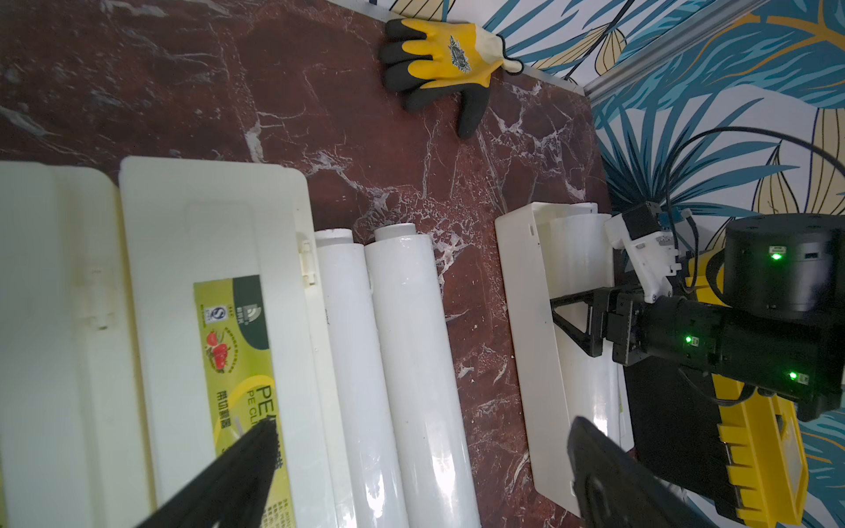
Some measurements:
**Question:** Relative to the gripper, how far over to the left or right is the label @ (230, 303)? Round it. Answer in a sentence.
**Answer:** I need to move sideways to line up with the label @ (230, 303), and the move is 10 cm to the left.

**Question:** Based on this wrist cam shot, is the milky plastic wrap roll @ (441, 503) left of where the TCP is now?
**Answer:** no

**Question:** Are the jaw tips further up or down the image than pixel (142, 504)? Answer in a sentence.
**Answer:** The jaw tips are further up in the image.

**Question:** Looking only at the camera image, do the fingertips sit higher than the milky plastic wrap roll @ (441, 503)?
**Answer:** Yes.

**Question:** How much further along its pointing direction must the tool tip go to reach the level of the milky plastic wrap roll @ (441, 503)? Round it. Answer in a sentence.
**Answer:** The axial distance from the jaws to the milky plastic wrap roll @ (441, 503) is 7 cm.

